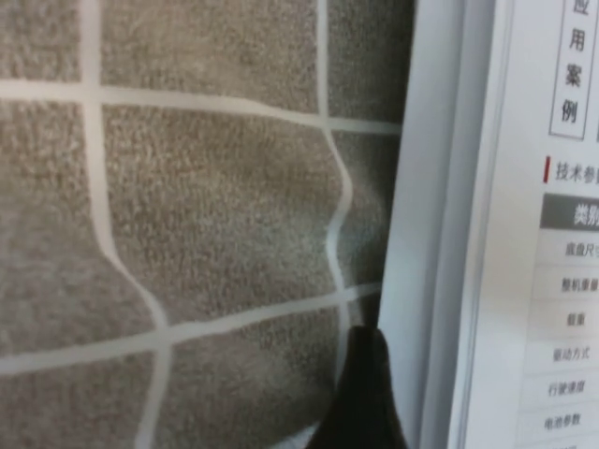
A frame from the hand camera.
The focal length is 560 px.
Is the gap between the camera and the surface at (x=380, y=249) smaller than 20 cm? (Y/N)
Y

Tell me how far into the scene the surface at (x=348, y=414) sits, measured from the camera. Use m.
0.080 m

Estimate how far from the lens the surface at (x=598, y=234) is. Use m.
0.127 m

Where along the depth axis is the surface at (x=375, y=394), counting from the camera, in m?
0.086 m

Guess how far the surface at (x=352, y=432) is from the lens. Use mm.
76 mm

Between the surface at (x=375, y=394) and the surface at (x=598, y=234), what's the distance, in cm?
7.3 cm

